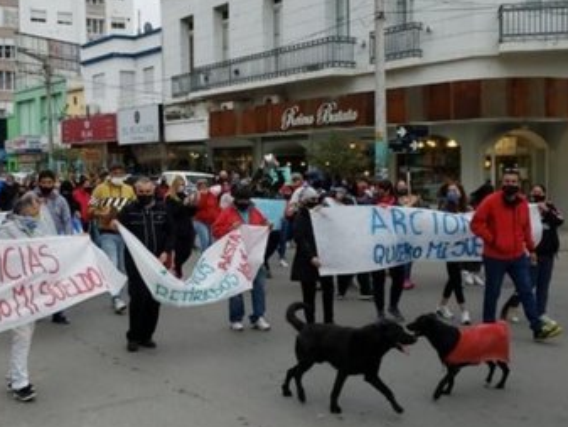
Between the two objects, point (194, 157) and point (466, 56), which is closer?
point (466, 56)

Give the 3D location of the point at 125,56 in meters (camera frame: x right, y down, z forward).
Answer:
(-8.63, -8.55, 44.22)

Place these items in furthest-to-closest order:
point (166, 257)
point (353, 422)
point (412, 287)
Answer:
point (412, 287) → point (166, 257) → point (353, 422)

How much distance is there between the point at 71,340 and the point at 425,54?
17027 millimetres

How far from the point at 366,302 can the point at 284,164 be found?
19192mm

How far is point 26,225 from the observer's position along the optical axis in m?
7.50

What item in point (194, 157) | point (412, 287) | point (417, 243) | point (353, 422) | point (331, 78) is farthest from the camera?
point (194, 157)

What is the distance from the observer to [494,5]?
22109 millimetres

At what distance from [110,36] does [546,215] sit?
3831 centimetres

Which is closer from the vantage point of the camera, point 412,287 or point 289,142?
point 412,287

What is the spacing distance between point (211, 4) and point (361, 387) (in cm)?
2886

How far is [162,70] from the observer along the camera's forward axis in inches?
1563

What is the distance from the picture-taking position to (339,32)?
2735 centimetres

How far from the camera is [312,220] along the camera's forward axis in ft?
31.7

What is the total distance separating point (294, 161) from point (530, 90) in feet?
36.0

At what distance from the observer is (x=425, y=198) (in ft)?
80.7

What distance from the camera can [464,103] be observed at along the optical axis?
21507 millimetres

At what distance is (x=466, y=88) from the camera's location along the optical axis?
2145cm

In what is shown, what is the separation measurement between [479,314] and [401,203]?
2.37 m

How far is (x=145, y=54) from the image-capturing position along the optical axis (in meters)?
43.5

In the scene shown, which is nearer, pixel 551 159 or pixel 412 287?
pixel 412 287

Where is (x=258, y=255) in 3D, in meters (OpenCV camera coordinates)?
(-0.29, 0.48, 9.48)

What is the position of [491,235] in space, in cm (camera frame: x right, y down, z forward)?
(212, 22, 870)
